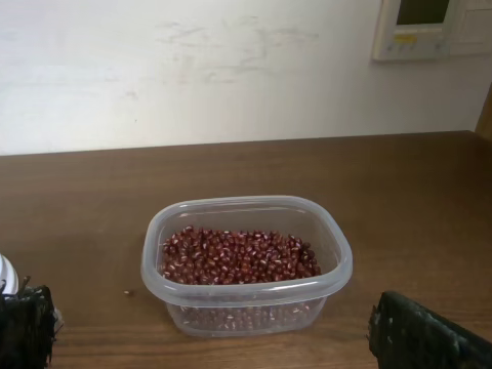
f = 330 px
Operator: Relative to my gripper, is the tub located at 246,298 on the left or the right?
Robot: right
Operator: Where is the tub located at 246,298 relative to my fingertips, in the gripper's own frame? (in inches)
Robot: right: 0.7 inches, down: 3.6 inches and forward: 3.9 inches
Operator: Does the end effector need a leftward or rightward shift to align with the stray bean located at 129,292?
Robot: left
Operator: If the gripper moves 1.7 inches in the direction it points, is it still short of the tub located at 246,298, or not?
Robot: yes
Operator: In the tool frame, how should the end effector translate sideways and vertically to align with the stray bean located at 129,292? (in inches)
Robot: left: 3.4 inches and down: 6.2 inches
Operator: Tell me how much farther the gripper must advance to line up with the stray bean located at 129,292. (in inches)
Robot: about 6.9 inches
